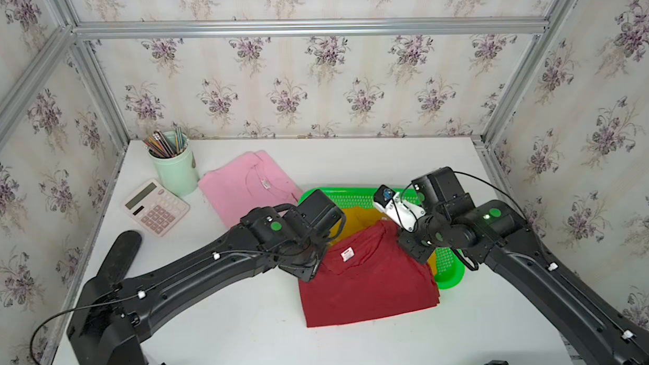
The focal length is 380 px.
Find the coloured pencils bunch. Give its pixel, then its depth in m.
(159, 145), 1.025 m
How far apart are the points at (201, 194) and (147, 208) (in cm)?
14.9
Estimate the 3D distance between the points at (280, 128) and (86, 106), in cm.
56.5
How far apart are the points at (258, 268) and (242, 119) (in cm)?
78.1
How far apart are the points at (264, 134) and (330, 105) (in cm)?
24.1
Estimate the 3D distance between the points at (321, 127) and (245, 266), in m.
0.815
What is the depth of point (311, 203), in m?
0.594
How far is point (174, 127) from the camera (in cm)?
123.4
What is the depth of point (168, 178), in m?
1.069
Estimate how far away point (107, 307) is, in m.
0.474
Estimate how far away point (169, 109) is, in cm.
119.0
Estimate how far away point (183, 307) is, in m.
0.468
